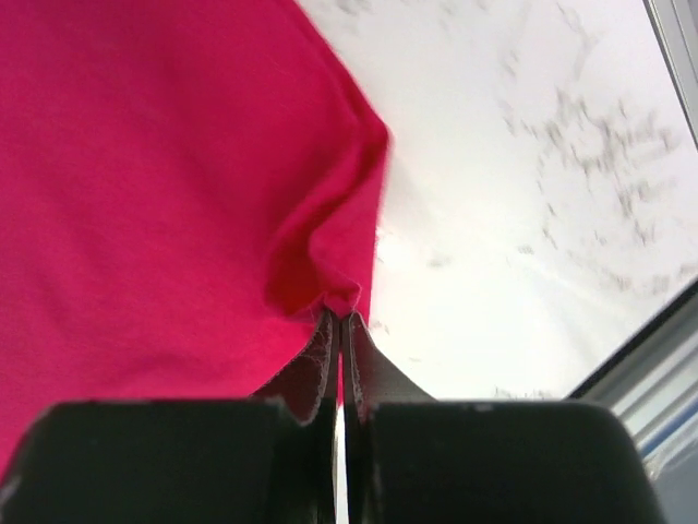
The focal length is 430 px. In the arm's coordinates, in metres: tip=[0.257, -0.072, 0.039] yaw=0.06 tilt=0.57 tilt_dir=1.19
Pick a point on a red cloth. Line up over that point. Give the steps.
Red cloth: at (192, 147)
Going straight down, the gripper lands at: (334, 309)
Gap right in the picture: about -0.044 m
Gap up in the picture: about 0.058 m
Picture right, in the arm's axes = (cos(yaw), sin(yaw)) = (cos(0.06), sin(0.06)) = (0.998, 0.060)
Picture up, in the arm's axes = (-sin(yaw), cos(yaw)) = (-0.060, 0.998)
Move = gap right * picture right + gap up * picture up = -0.044 * (0.998, 0.060) + 0.058 * (-0.060, 0.998) = (-0.047, 0.055) m
Goal = tip + move = (0.257, -0.072) + (-0.047, 0.055) = (0.210, -0.017) m
Distance to move = sqrt((-0.047)^2 + 0.055^2) = 0.072 m
Lined up already (within 0.02 m)? 0.072 >= 0.02, so no
